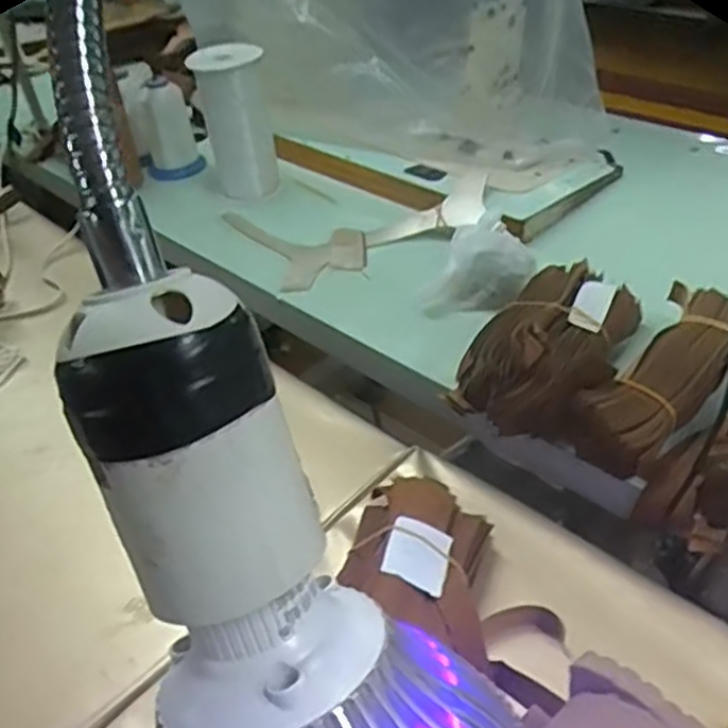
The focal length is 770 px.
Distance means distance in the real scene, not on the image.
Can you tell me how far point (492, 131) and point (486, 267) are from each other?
0.803ft

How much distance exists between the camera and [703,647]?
0.44 meters

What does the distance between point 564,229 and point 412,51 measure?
23.8 centimetres

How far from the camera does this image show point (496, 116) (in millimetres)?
811

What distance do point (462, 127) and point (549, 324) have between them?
1.077 feet

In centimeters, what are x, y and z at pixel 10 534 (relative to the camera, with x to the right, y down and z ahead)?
(-28.9, 13.9, 62.8)

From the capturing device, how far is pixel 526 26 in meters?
0.80

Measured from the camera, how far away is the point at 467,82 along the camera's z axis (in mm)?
799

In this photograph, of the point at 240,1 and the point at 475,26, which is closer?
the point at 475,26

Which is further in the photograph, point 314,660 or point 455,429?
point 455,429

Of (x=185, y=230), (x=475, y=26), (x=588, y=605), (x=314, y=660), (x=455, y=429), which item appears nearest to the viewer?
(x=314, y=660)

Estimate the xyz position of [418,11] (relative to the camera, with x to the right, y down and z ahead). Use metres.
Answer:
(0.060, -0.389, 0.849)

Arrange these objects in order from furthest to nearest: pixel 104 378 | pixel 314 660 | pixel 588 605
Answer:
pixel 588 605 > pixel 314 660 > pixel 104 378

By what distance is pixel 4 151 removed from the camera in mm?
813

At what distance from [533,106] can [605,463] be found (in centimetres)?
48.5

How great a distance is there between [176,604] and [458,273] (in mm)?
531

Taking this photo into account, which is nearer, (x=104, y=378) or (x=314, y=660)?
(x=104, y=378)

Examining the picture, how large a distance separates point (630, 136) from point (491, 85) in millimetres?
185

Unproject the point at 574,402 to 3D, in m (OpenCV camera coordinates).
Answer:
(0.138, 0.025, 0.505)

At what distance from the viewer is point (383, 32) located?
0.84m

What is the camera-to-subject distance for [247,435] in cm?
13.5

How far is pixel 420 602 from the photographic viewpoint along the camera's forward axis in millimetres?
424

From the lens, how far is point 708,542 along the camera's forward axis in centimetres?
46.3
